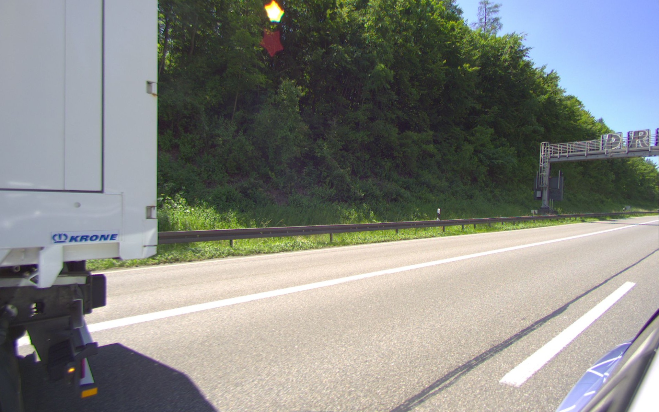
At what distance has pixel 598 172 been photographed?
232 ft

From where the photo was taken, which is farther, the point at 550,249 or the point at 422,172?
the point at 422,172

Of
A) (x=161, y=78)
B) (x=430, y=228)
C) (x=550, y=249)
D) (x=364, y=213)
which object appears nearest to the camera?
(x=161, y=78)

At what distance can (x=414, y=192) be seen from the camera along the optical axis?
26.7 meters

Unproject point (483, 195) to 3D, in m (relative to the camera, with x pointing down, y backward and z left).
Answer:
(-0.59, -30.72, -14.26)

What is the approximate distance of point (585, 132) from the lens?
2717 inches

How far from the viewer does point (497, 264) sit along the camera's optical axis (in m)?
8.52

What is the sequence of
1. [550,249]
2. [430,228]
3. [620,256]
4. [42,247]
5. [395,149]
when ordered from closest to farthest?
[42,247] → [620,256] → [550,249] → [430,228] → [395,149]

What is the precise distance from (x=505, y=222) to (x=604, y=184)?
6821 cm

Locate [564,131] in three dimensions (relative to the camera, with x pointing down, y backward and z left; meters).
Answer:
(-12.61, -63.52, -44.63)

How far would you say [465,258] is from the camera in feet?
31.0

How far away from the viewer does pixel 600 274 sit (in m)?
7.41

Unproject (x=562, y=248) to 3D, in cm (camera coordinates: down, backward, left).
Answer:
(159, -1217, -846)

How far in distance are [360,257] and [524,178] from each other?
4438 centimetres

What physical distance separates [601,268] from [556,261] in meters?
1.00

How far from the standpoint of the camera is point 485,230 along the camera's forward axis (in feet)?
63.8

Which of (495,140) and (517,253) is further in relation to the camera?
(495,140)

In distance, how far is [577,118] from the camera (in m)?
61.2

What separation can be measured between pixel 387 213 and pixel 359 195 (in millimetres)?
2184

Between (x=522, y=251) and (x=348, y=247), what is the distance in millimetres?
5756

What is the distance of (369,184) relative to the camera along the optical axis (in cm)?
2158

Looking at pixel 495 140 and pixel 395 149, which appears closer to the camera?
pixel 395 149

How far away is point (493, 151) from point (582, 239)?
2274cm
